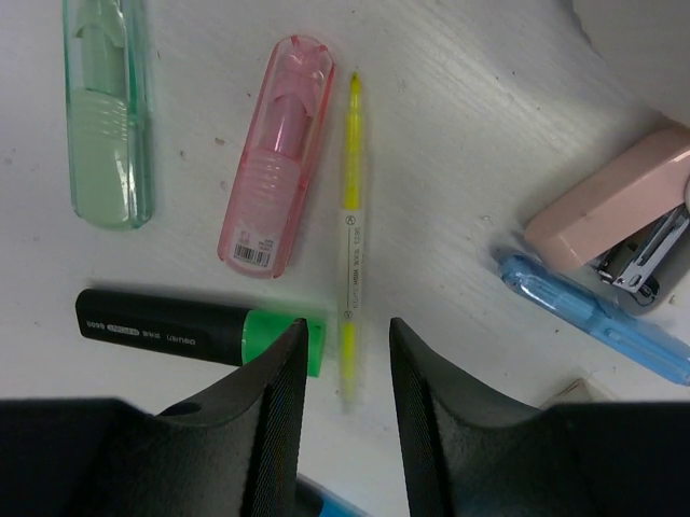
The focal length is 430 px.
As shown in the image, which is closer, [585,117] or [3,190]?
[585,117]

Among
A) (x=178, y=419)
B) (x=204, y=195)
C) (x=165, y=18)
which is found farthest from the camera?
(x=204, y=195)

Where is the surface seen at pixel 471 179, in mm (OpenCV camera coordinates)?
(43, -31, 153)

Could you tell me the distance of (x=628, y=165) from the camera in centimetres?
13.6

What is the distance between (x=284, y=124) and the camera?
13.8cm

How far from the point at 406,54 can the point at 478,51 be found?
0.02 m

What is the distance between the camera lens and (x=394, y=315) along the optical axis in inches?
7.08

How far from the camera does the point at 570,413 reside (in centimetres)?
3.4

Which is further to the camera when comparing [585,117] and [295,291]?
[295,291]

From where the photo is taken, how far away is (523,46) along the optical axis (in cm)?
13.3

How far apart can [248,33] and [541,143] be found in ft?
0.34

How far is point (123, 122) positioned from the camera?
141mm

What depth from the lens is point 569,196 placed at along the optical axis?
147mm

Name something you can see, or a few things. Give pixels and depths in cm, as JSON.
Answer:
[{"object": "pink marker", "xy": [277, 156], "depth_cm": 14.2}, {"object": "mint marker", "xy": [107, 119], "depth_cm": 14.0}, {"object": "pale blue marker", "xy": [598, 318], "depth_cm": 15.2}, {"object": "black-bodied green highlighter", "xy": [194, 327], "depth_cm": 17.2}, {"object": "pink stapler", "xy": [615, 210], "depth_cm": 13.3}, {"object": "thin yellow pen", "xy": [350, 237], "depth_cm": 16.1}]

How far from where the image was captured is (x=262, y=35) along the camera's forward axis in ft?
0.45

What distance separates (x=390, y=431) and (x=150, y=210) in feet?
0.49

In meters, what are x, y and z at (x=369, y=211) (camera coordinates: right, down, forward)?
(0.006, -0.020, 0.161)

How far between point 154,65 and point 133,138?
0.03 m
